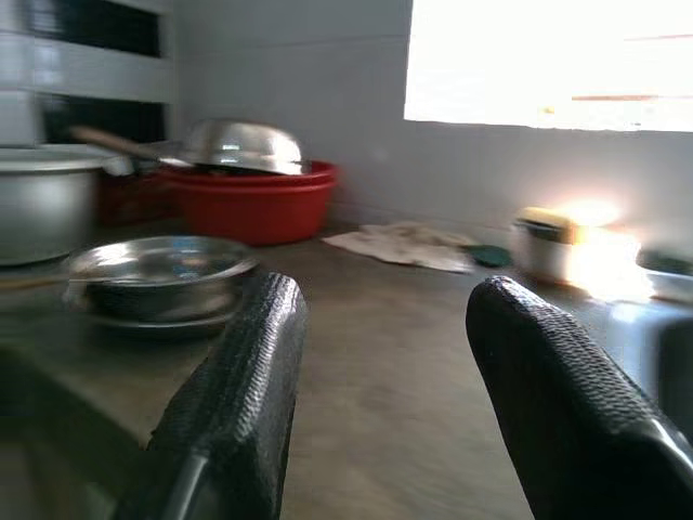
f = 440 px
**depth from camera for point x=481, y=330**
9.5 cm.

**I'd like to know how much farther point x=334, y=314 is than point x=141, y=312 from where the camera is.**
7.7 cm.

**How far is point x=141, y=312 from point x=428, y=104?**
58.2 cm.

**Measure how far point x=334, y=314 and point x=481, y=330 are from each other.**
34.1 cm.

**What's the distance from my viewpoint to point x=605, y=338?**
40.4 cm.

